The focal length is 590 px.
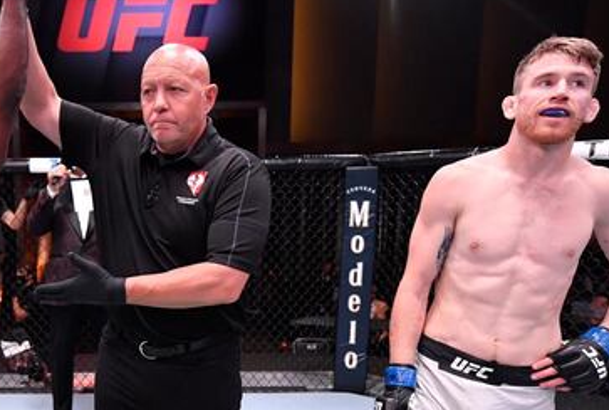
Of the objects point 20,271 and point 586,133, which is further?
point 586,133

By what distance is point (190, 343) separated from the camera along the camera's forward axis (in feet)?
5.22

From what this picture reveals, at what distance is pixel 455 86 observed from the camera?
781 cm

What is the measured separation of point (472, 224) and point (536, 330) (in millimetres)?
334

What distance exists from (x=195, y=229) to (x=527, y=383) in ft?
3.27

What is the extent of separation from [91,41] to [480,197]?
641cm

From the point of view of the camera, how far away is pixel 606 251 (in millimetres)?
1964

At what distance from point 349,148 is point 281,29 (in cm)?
163

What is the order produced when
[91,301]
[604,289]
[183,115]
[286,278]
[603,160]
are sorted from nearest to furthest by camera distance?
1. [91,301]
2. [183,115]
3. [603,160]
4. [604,289]
5. [286,278]

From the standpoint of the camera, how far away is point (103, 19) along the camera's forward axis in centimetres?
708

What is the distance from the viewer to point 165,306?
1.38 metres

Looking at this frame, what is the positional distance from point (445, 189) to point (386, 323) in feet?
11.2

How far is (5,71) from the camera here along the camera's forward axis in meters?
1.46

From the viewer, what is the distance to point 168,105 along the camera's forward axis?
1582 millimetres

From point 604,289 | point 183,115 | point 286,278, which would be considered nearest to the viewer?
point 183,115

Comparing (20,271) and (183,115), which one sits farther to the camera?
(20,271)

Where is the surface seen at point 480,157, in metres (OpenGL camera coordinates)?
(0.47, 0.12, -1.88)

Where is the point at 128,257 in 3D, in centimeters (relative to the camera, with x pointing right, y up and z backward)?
(-51, -15, -162)

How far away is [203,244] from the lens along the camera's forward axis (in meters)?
1.63

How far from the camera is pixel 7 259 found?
482 centimetres

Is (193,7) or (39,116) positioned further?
(193,7)

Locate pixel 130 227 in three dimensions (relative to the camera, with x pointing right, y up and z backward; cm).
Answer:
(-50, -6, -163)

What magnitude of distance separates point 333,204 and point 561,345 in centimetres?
574
